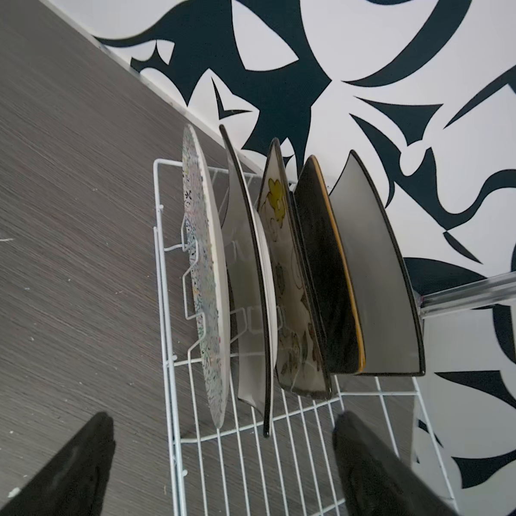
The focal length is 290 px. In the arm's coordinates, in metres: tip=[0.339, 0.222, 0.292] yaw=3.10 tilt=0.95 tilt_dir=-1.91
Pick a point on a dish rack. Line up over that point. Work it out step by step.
Dish rack: pixel (294, 484)
Spot straight below the gripper: (128, 408)
Offset right in the picture: about 0.223 m
Offset up in the picture: about -0.088 m
Picture right, in the arm's axes = (cos(yaw), sin(yaw)) = (cos(3.10), sin(3.10)) = (-0.999, 0.042)
Picture up, in the arm's axes = (-sin(yaw), cos(yaw)) = (-0.042, -0.999)
Move = offset right * picture right + offset up * picture up = 0.223 * (-0.999, 0.042) + (-0.088) * (-0.042, -0.999) = (-0.219, 0.097) m
Target = tip + move = (0.339, 0.222) + (-0.219, 0.097) = (0.120, 0.319) m
Length of the move = sqrt((-0.219)^2 + 0.097^2) = 0.240 m
Lined up already (within 0.02 m)? 0.240 >= 0.02, so no
